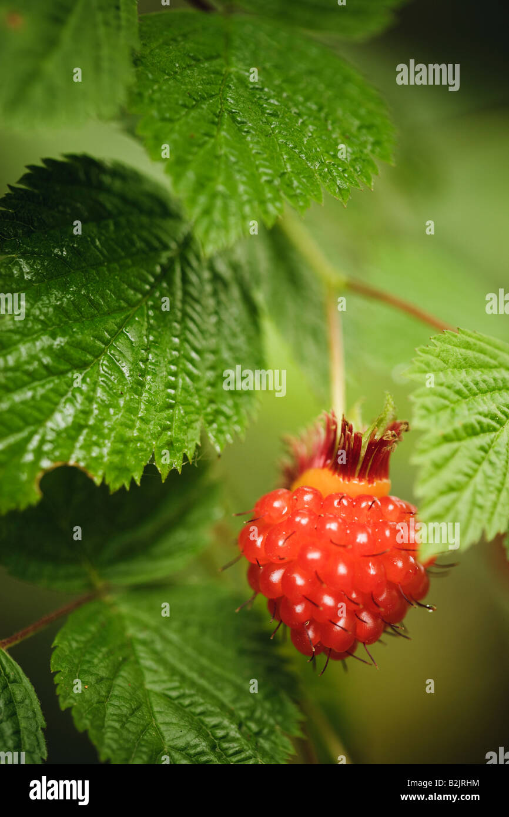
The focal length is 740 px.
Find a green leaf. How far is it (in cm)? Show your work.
Location: (253, 119)
Endpoints: (137, 68), (375, 171)
Size in the image = √((375 − 137)² + (171 − 68)²) = 259 px
Real size ≈ 2.6 cm
Depth = focal length × real size / size in the image = 740 × 2.6 / 259 = 7.4 cm
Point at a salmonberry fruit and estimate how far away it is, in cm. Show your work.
Location: (337, 543)
Endpoints: (332, 659), (334, 416)
Size in the image = √((334 − 332)² + (659 − 416)²) = 243 px
Real size ≈ 2.4 cm
Depth = focal length × real size / size in the image = 740 × 2.4 / 243 = 7.3 cm
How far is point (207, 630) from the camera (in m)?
0.10
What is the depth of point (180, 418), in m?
0.08
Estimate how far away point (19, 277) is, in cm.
7.2
